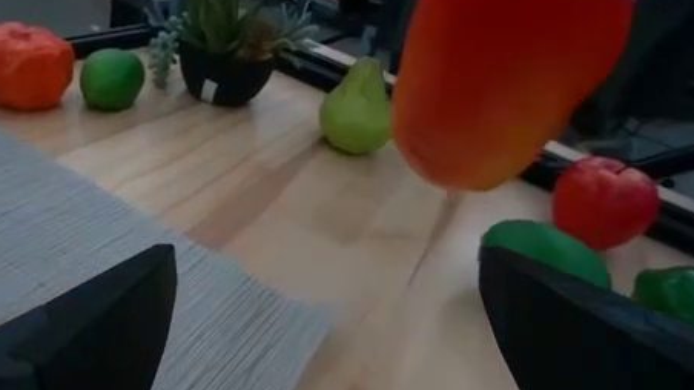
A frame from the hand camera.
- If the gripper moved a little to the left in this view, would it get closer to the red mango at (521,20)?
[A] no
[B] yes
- A
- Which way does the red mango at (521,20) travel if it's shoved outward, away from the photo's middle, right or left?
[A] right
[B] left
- A
